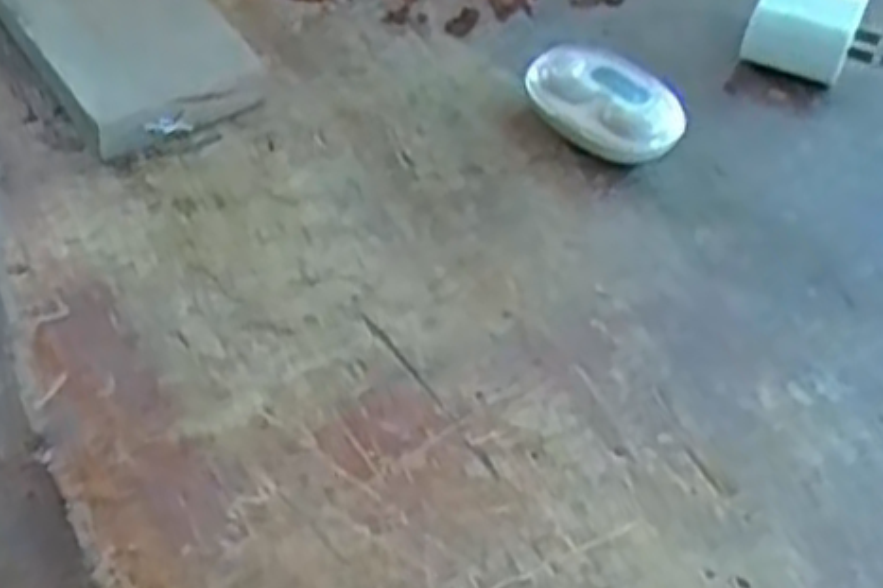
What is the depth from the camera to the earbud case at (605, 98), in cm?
47.9
